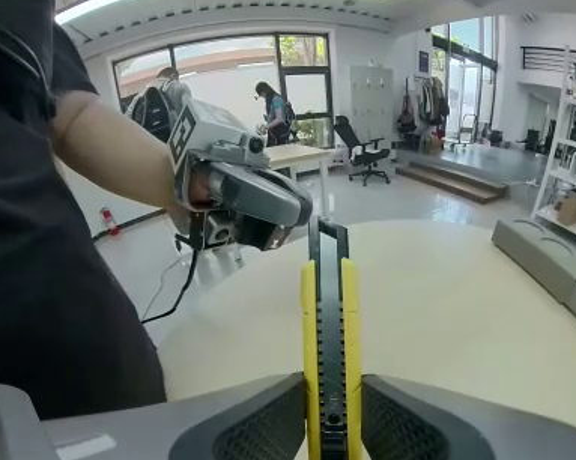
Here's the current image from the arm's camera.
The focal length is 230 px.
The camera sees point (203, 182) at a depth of 23.5 cm.
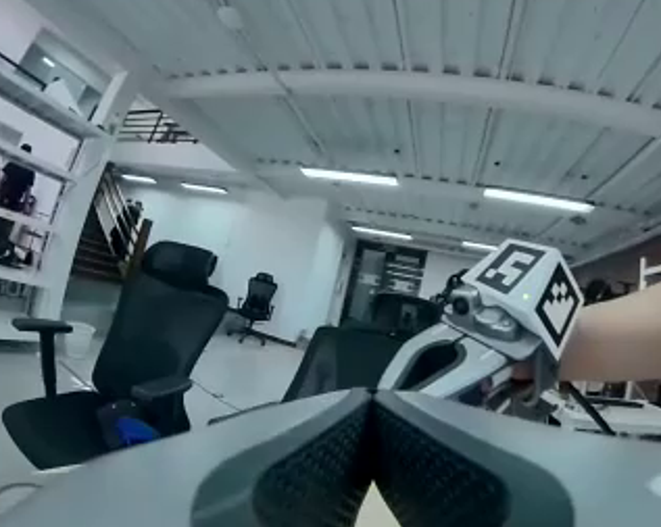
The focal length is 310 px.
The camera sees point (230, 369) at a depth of 390.6 cm.
